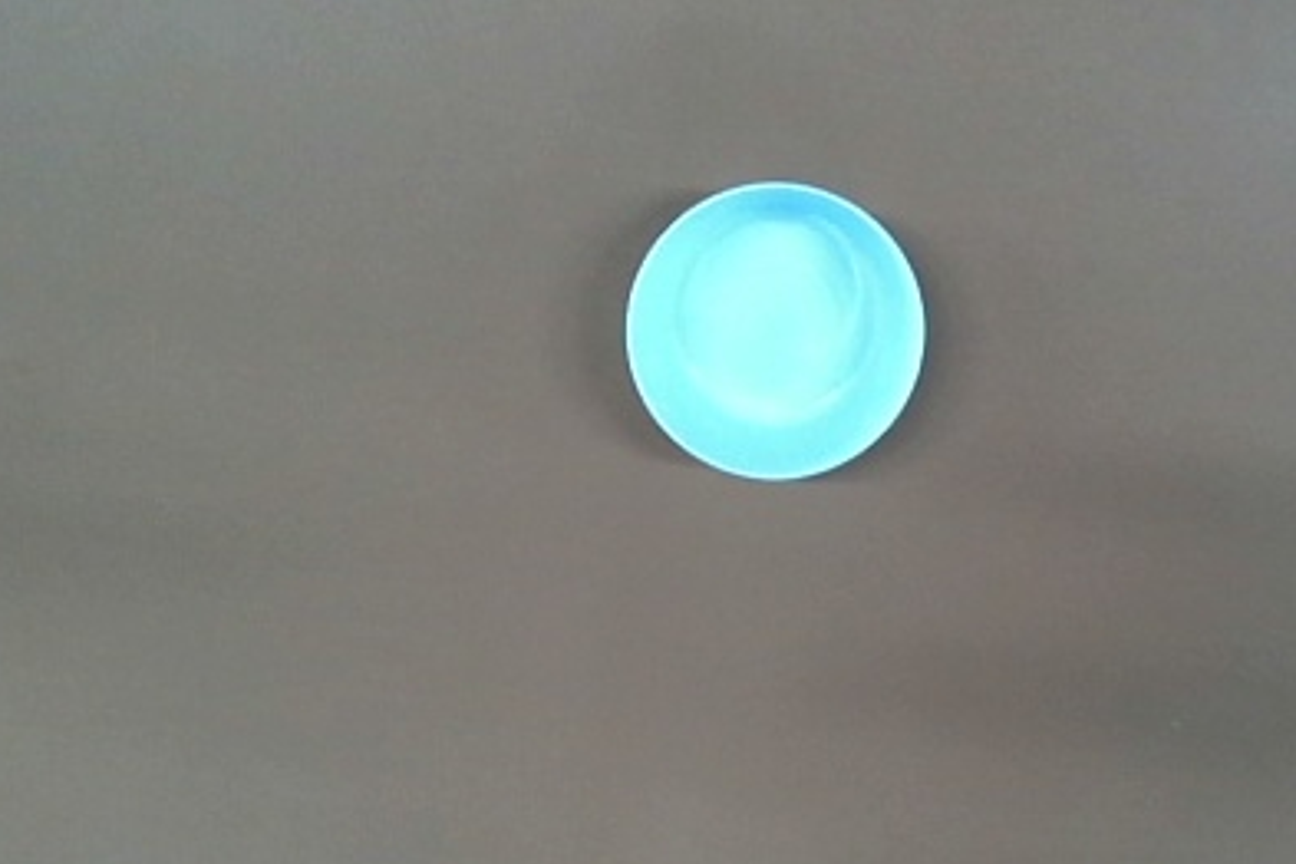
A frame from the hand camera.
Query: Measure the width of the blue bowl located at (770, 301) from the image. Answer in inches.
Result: ~4.7 in
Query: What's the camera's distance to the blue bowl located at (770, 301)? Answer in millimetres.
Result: ~550 mm
